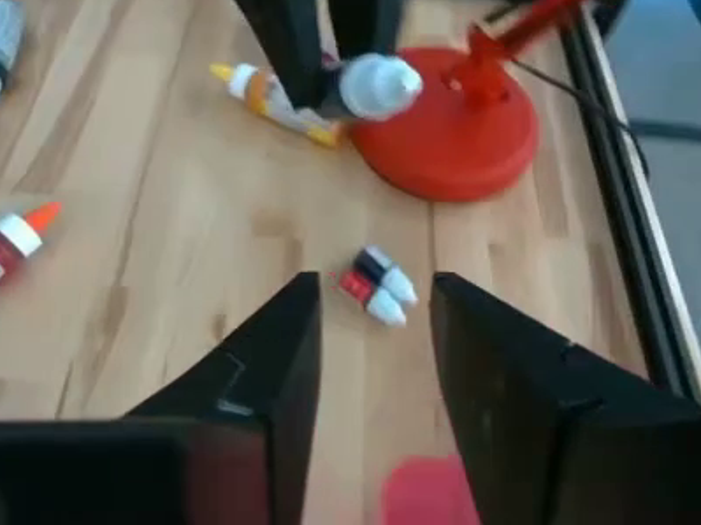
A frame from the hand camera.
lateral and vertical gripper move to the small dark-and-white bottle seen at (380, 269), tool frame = right 0.02 meters, down 0.11 meters
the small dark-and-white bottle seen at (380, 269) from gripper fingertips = 0.27 meters
